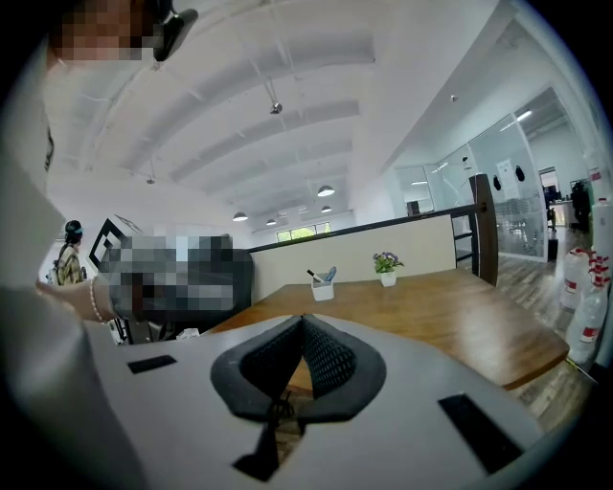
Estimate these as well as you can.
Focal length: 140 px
Estimate how far the small potted plant @ x=387, y=266 lies from the spot at x=272, y=137 in the physical scene. In meters, please. Reply in plain English. (Use "missing" if it's out of view.)
My estimate is 3.78 m.
What distance is the spot at x=311, y=124 from the camera at, in meters? Reply in plain English.
Somewhere near 2.85 m.
I'd like the distance from the camera to the spot at x=422, y=301. In meters, please. Reply in plain English.
Maybe 0.37 m.
